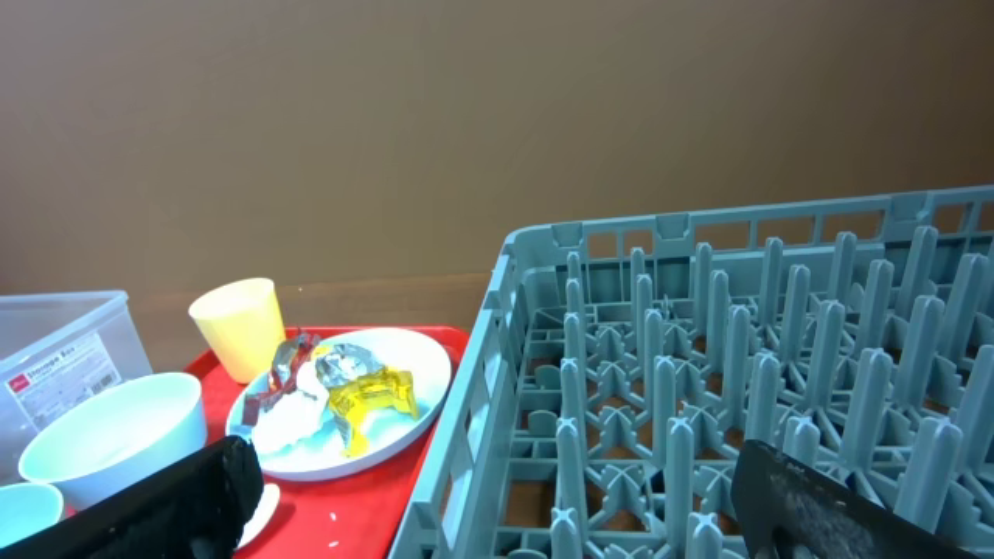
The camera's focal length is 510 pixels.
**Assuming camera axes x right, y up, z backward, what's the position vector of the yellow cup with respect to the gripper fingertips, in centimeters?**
(-22.5, 0.1, -34.7)

